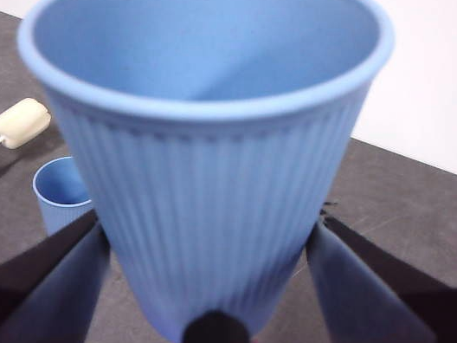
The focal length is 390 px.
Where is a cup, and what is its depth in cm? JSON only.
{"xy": [207, 85], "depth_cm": 12.4}
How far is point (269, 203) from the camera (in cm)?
7.3
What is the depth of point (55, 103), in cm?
6.6
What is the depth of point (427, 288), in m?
0.081
